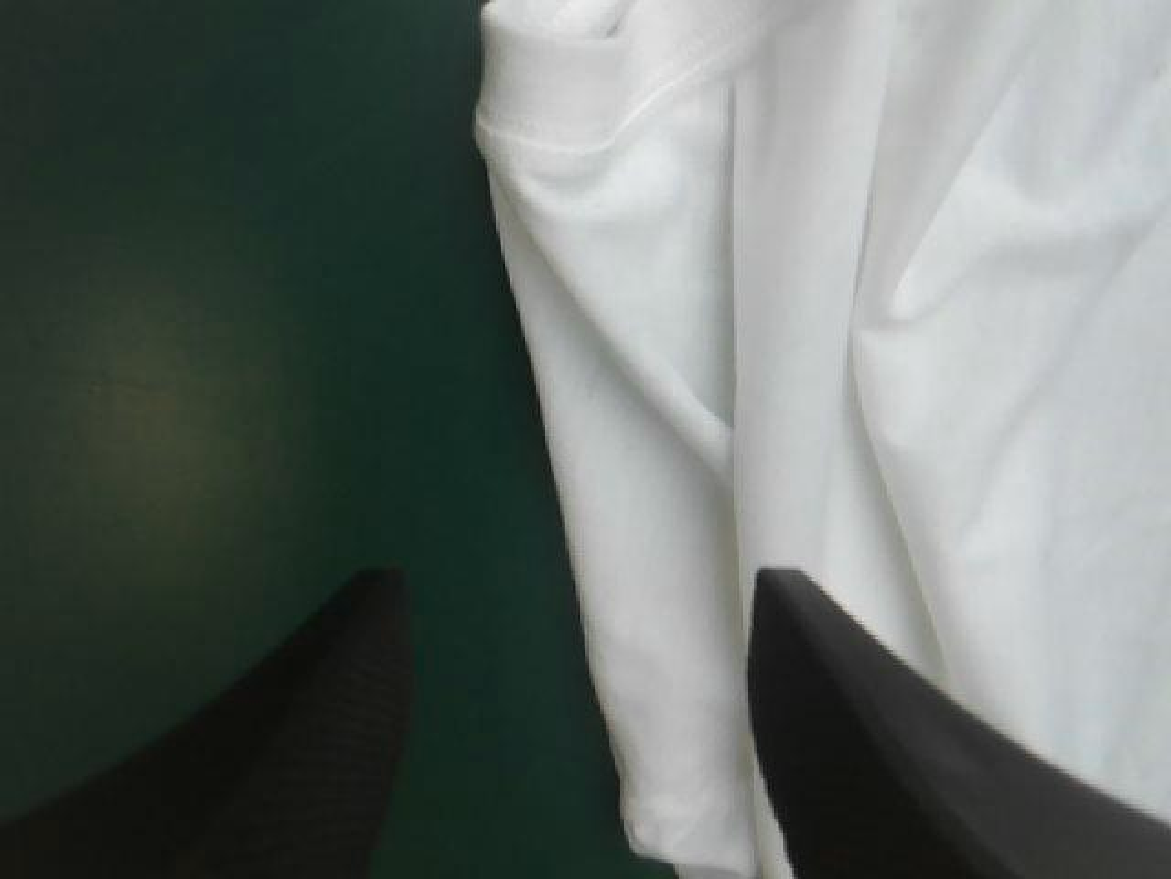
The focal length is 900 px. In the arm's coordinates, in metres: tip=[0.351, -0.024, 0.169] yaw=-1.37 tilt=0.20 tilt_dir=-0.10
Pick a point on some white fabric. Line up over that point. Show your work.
White fabric: pixel (838, 248)
Spot straight below the gripper: (560, 473)
Gap right in the image ≈ 0.063 m
Gap up in the image ≈ 0.048 m
Image right, in the arm's axes = (cos(yaw), sin(yaw)) = (cos(-1.37), sin(-1.37)) = (0.199, -0.980)
Image up, in the arm's axes = (-sin(yaw), cos(yaw)) = (0.980, 0.199)
Move = gap right × image right + gap up × image up = 0.063 × (0.199, -0.980) + 0.048 × (0.980, 0.199) = (0.060, -0.052) m
Target = tip + move = (0.351, -0.024) + (0.060, -0.052) = (0.411, -0.076) m
Distance to move = √(0.060² + (-0.052)²) = 0.079 m
Lined up before moving (within 0.02 m)? 0.079 ≥ 0.02, so no
